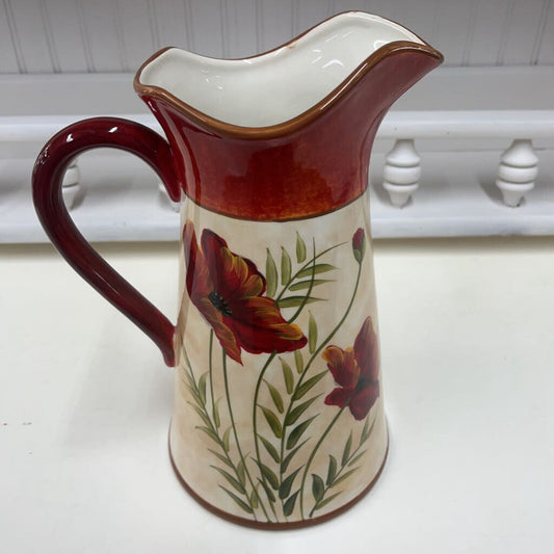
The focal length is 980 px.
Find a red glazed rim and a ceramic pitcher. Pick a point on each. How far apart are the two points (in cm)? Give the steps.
Red glazed rim: at (304, 115), depth ≈ 46.4 cm
Ceramic pitcher: at (262, 262), depth ≈ 50.5 cm
Offset across the image ≈ 7.2 cm
Depth offset = 50.5 − 46.4 = 4.1 cm
Distance = √(offset across the image² + depth offset²) = √(7.2² + 4.1²) = 8.3 cm
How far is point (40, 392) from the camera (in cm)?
71.0
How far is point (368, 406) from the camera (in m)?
0.580
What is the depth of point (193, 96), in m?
0.580
